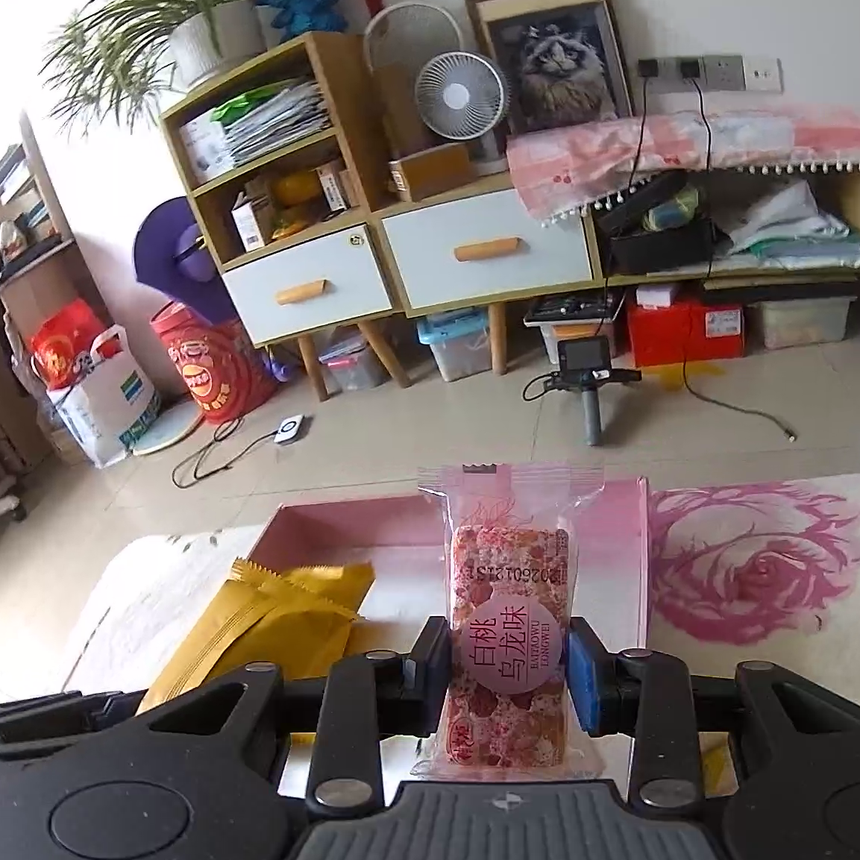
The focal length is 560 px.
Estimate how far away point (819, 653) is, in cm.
24.5
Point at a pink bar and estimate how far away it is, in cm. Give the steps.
Position in the image: (508, 620)
Endpoints: (500, 767), (510, 525)
Apparent size = √((510 − 500)² + (767 − 525)²) = 242 px
Real size ≈ 6.2 cm
Depth = focal length × real size ÷ apparent size = 560 × 6.2 ÷ 242 = 14.3 cm
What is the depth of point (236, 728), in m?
0.07
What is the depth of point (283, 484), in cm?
108.1
